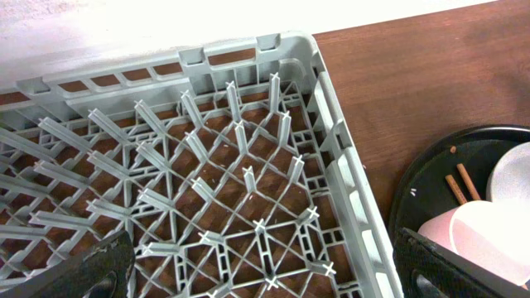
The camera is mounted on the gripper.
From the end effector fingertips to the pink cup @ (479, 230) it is 27.2 centimeters.
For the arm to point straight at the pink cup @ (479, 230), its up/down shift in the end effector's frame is 11.4 centimeters down.
